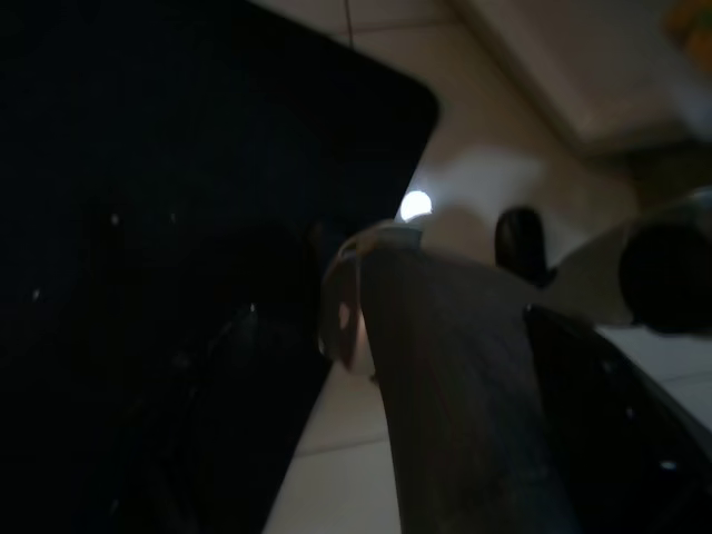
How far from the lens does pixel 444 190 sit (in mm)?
619

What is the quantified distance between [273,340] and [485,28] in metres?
0.506

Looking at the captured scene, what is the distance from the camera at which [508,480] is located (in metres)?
0.094

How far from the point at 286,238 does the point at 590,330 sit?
524 mm

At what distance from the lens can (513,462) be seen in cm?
9.6

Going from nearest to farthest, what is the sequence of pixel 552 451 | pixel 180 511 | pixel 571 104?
pixel 180 511 < pixel 552 451 < pixel 571 104

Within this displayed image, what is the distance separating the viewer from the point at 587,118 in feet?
1.864

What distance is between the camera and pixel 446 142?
2.004 ft

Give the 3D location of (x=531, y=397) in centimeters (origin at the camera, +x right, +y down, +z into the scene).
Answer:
(4.2, 3.1, 10.7)

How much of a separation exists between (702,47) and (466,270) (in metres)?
0.233

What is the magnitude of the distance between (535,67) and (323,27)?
283 mm

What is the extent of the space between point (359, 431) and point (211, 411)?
59.2 cm

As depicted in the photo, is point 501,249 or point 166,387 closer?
point 166,387

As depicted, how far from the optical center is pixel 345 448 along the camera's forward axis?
634 millimetres

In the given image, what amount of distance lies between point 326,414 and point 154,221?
347mm

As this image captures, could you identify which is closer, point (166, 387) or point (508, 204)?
point (166, 387)

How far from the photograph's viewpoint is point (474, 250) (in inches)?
25.05

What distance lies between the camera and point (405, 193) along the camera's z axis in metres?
0.611

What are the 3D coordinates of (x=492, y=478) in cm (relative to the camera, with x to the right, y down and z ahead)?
(3.0, 4.6, 9.6)

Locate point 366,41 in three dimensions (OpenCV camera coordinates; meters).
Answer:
(0.015, -0.302, 0.586)

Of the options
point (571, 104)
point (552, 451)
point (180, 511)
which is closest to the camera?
point (180, 511)

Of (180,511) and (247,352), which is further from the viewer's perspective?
(247,352)

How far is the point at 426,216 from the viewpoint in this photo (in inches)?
24.37
